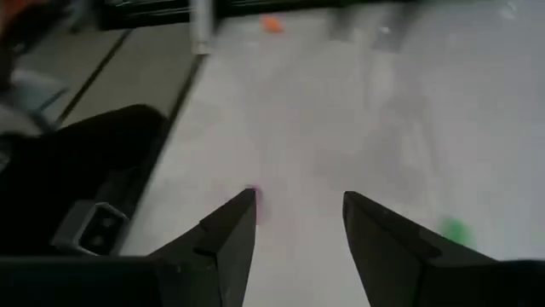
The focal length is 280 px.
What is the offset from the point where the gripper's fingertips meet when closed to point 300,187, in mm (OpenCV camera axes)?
(12, 14, 163)

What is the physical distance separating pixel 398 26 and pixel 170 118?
1.178 ft

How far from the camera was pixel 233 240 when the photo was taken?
7.2 cm

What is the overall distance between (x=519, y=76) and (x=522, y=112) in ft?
0.193

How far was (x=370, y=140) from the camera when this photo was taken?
298 mm

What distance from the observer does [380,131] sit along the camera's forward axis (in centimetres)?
30.2

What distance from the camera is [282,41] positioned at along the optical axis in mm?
438

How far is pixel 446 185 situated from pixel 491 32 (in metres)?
0.260

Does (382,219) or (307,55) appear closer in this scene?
(382,219)

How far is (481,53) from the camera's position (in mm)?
347

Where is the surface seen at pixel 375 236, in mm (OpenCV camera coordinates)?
(28, 23, 78)

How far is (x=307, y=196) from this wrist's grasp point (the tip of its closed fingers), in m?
0.157

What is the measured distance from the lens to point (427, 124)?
0.297m

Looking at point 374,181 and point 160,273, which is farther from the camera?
point 374,181

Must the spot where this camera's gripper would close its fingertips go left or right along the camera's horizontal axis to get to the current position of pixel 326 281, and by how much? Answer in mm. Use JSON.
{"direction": "right", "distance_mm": 27}

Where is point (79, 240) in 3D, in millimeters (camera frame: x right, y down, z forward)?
(-172, 75, 238)

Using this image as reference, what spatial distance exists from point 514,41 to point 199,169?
0.423 m

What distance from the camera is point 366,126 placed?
310 mm

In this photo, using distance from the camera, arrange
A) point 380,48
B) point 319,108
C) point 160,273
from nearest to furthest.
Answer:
point 160,273, point 319,108, point 380,48

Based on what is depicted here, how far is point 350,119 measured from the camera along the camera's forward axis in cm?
31.9

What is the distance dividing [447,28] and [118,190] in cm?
47.4

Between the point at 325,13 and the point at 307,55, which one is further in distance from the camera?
the point at 325,13

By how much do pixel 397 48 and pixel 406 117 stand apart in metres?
0.131

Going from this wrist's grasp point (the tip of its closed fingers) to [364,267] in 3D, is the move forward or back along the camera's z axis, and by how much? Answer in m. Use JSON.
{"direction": "back", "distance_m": 0.023}

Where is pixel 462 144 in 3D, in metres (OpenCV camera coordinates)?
(0.186, -0.010, 0.275)

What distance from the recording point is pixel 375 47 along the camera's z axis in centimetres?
39.1

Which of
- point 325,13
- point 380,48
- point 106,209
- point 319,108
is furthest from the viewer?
point 325,13
